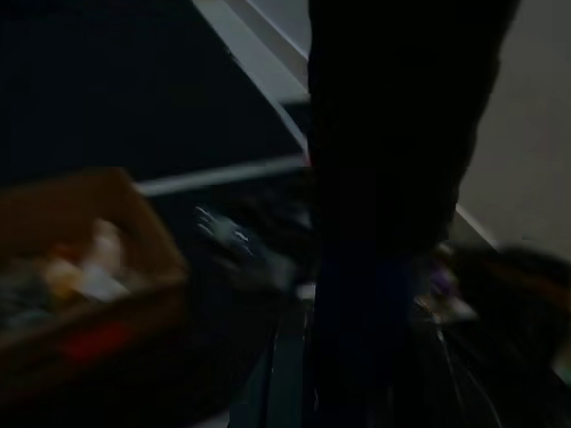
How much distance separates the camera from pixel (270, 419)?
That's 6.9 centimeters.
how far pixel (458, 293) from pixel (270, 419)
Roughly 99.6 centimeters.
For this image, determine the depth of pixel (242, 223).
It's 108.0 centimeters away.
